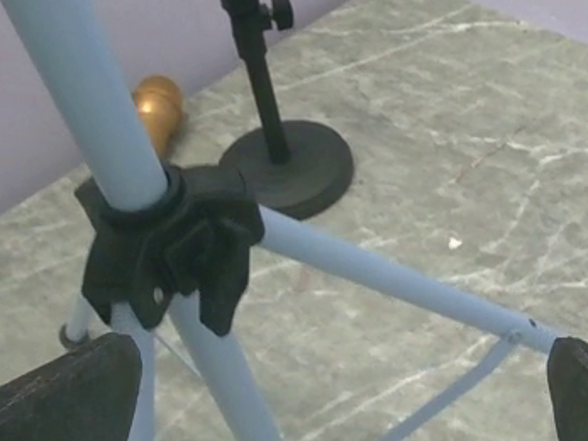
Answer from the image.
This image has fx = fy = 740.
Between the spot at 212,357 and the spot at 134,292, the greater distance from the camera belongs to the spot at 212,357.
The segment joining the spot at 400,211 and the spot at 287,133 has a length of 12.9 cm.
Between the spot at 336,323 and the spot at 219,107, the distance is 29.3 cm.
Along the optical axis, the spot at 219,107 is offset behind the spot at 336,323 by 21.2 cm.
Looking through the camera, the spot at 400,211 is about 56.6 cm away.
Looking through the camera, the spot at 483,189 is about 56.6 cm away.
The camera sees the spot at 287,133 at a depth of 63.4 cm.
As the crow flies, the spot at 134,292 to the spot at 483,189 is 38.2 cm.
